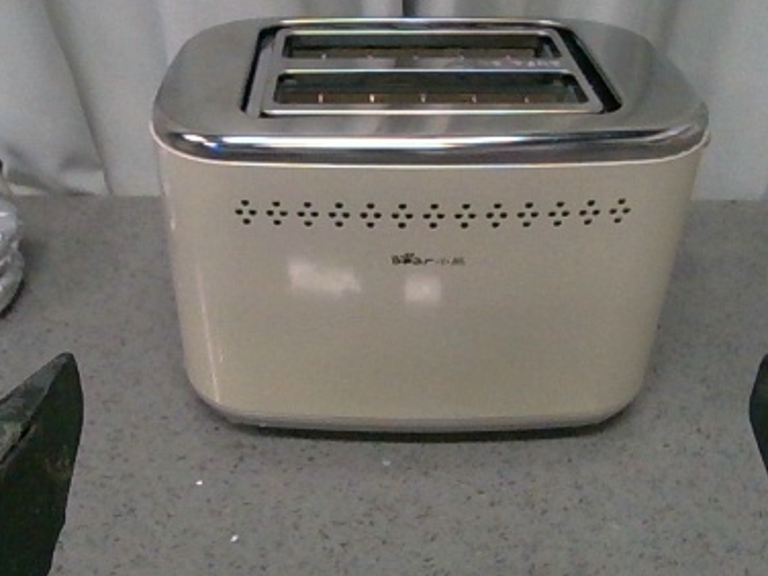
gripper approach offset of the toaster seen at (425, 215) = 22.4 cm
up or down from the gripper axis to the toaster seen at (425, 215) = down
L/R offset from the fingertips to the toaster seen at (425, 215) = 3.1 cm right
